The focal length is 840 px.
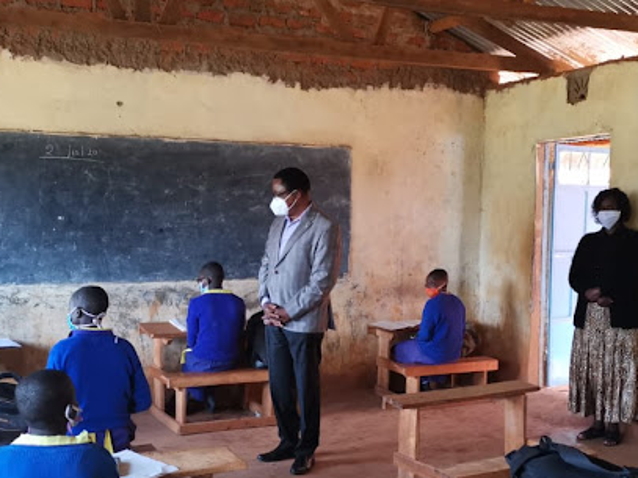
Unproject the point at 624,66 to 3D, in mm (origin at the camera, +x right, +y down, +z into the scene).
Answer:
(2165, -1214, 5983)

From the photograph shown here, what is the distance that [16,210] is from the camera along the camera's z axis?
6.20 m

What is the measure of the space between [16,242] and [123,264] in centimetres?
79

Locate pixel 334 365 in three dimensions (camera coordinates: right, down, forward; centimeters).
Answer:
(14, 111, 722)

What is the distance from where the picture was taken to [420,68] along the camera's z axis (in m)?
7.44

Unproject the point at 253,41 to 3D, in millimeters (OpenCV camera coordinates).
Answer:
(-465, -1397, 6094)

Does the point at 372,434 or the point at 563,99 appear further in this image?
the point at 563,99

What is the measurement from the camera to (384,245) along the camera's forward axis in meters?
7.40

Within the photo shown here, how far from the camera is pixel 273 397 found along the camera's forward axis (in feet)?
16.0

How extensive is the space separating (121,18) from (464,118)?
319 centimetres

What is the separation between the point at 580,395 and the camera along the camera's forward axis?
18.6ft

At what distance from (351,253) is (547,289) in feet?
5.55

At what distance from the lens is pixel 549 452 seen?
265cm

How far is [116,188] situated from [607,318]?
3712mm

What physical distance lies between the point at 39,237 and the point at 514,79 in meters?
4.25

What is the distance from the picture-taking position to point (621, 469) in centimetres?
252

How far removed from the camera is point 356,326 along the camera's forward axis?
729cm

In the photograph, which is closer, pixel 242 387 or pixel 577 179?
pixel 242 387

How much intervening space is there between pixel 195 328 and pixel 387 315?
2.32m

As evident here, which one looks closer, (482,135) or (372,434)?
(372,434)

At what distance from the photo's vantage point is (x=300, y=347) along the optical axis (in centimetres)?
474
